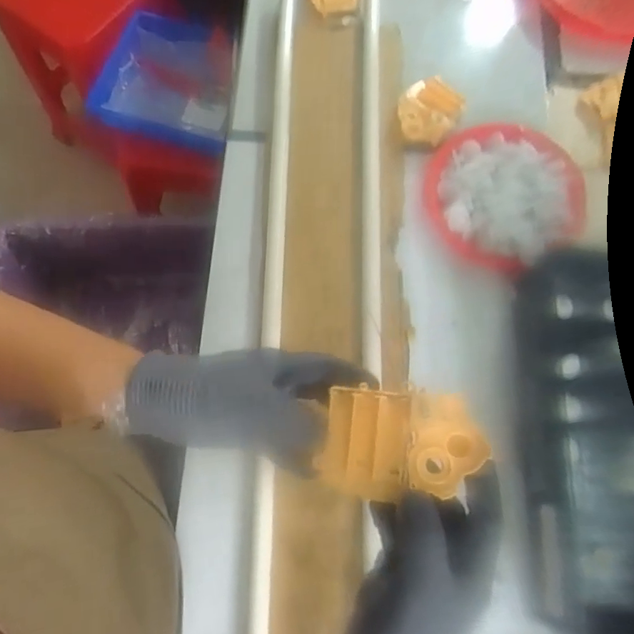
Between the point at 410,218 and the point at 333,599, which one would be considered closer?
the point at 333,599

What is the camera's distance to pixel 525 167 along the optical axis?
0.574 meters

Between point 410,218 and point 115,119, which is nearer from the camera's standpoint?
point 410,218

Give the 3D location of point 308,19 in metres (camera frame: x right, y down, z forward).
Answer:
(-0.012, -0.400, 0.661)

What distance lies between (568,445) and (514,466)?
62 millimetres

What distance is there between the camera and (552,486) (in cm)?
49.9

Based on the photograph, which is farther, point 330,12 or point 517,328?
point 330,12

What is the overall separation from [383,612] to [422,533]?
45mm

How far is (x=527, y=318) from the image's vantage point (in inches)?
21.51

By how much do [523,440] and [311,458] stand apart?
29.9 centimetres

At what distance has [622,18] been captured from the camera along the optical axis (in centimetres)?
66.7

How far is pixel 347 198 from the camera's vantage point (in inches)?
22.08

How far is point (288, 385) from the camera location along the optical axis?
1.051ft

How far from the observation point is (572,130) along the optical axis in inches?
25.32

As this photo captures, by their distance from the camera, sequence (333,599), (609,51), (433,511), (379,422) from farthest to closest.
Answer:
(609,51) > (333,599) > (379,422) > (433,511)

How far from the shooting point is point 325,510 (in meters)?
0.484

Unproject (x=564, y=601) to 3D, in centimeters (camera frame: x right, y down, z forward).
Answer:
(22.8, 26.3, 45.3)

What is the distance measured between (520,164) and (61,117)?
150.1 centimetres

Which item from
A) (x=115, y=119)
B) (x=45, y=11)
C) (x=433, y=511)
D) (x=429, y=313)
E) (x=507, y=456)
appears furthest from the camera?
(x=45, y=11)

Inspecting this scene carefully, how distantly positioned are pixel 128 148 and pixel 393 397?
894 millimetres

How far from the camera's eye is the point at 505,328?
54.8cm

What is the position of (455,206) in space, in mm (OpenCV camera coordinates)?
(158, -125, 557)

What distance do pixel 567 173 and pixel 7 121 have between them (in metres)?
1.745
